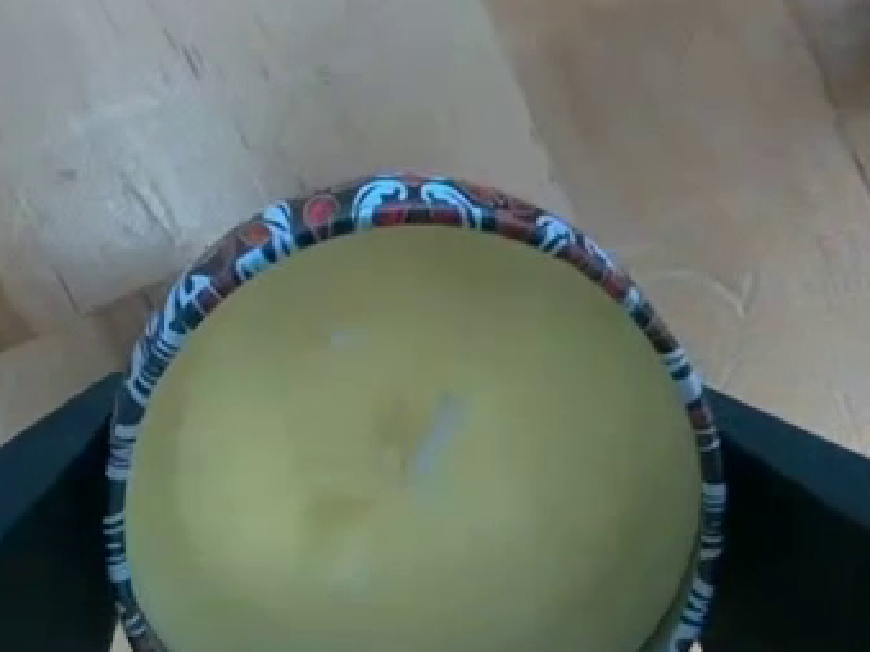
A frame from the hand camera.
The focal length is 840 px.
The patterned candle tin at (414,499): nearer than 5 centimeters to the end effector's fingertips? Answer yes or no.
Yes.

